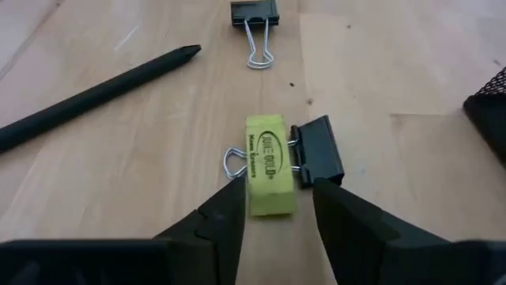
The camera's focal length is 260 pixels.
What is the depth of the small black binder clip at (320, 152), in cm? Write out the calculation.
Physical size ≈ 2.0 cm
Endpoints: (295, 161), (336, 148)
Size in pixels = √((336 − 295)² + (161 − 148)²) = 43 px
Distance from the camera = focal length × physical size ÷ size in pixels = 260 × 2.0 ÷ 43 = 12.1 cm
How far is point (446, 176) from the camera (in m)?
0.13
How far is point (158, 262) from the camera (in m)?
0.04
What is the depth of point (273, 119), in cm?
13.4
